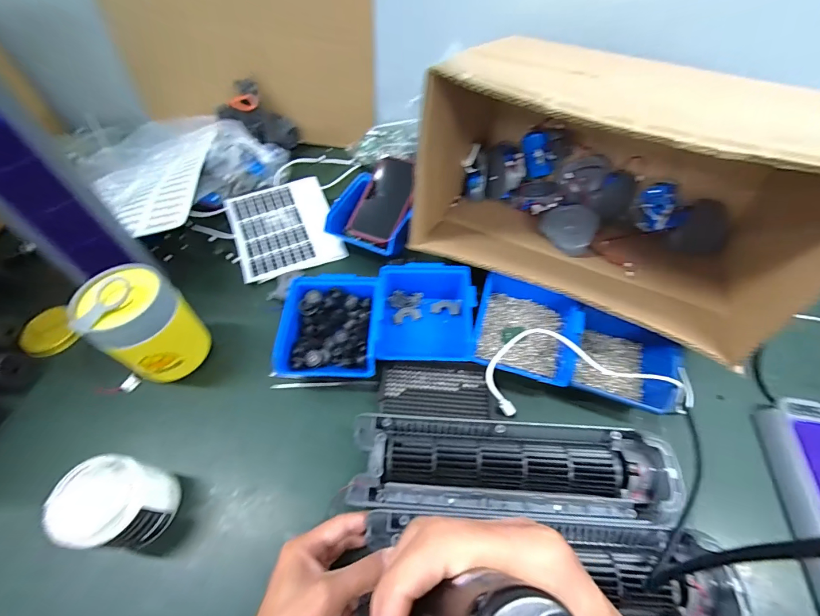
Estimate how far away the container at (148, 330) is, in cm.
44.9
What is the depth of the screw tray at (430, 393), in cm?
45.3
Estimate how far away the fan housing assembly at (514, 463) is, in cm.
37.8
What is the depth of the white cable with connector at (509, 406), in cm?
44.3
